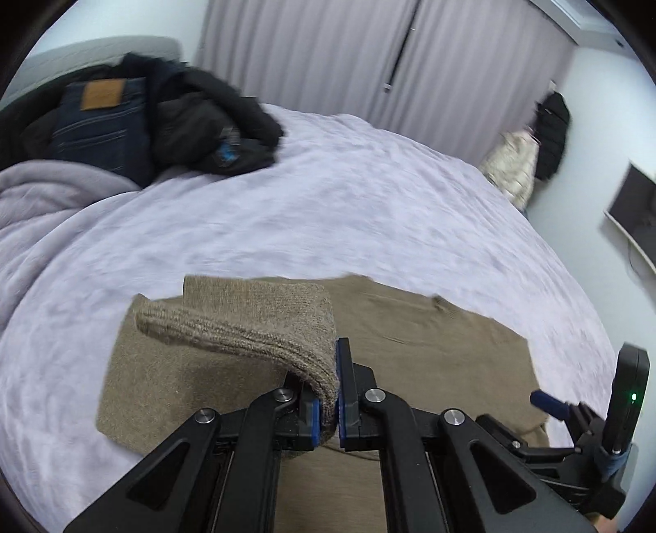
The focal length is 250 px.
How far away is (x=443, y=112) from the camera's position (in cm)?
134.7

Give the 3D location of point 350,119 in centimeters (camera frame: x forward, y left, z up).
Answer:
(113.6, -11.1, 83.9)

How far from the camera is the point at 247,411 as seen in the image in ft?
0.228

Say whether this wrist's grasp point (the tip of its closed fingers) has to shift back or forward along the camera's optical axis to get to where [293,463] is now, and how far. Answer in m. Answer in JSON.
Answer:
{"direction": "forward", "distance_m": 0.033}

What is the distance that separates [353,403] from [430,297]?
31.5 centimetres

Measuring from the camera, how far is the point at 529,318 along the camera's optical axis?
0.372 metres

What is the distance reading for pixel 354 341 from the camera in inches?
10.66

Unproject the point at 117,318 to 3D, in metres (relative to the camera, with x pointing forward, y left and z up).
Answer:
(0.207, 0.236, -0.043)

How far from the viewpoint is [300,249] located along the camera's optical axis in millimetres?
361

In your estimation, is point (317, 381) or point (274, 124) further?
point (274, 124)

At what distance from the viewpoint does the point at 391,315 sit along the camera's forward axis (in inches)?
12.23

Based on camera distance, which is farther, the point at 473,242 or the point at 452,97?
the point at 452,97

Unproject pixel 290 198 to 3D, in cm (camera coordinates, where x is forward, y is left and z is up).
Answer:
(45.6, 7.3, 15.4)

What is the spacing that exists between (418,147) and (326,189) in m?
0.907

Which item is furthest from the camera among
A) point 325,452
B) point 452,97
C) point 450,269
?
point 452,97

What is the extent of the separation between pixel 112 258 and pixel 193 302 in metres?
0.264

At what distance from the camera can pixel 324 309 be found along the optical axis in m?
0.130

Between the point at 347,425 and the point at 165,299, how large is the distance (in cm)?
26.1

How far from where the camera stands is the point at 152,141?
366 millimetres

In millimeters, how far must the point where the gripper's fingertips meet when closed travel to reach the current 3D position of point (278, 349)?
52

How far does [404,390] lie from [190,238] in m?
0.344

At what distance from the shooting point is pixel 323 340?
4.32 inches

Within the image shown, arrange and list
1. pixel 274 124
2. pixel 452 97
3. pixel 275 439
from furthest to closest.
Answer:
pixel 452 97
pixel 274 124
pixel 275 439

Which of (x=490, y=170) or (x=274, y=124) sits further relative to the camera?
(x=490, y=170)

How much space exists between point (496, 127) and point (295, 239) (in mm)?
1991

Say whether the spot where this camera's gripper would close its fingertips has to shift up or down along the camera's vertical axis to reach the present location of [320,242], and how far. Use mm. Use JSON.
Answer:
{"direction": "up", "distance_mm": 91}

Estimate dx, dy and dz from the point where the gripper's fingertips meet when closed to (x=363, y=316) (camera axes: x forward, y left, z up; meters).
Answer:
(0.167, -0.041, -0.009)
